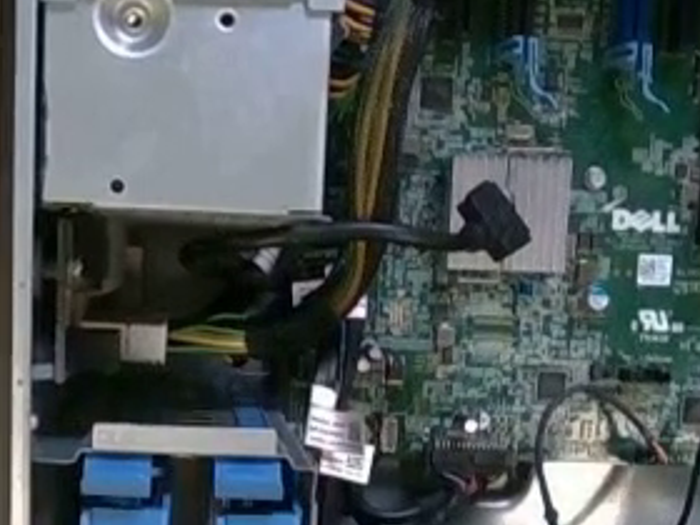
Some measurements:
**From the camera, how far is the point at (128, 63)?
1. 2.2 centimetres
2. 21.9 centimetres
3. 10.2 centimetres
4. 4.7 centimetres**
2.

**Report the point-to-point distance between the point at (148, 393) and the point at (513, 68).
1. 6.1 centimetres
2. 13.4 centimetres
3. 19.8 centimetres
4. 9.0 centimetres**
3.

**Depth of the point at (148, 393) from the viewer?
1. 54.7 centimetres
2. 113.4 centimetres
3. 26.4 centimetres**
3.

**Is the point at (173, 168) further back in the scene than the point at (538, 241)?
1. Yes
2. No**
2.

**I want to know how far the point at (553, 388) is from the camera.
1. 26.8 centimetres
2. 39.3 centimetres**
2.

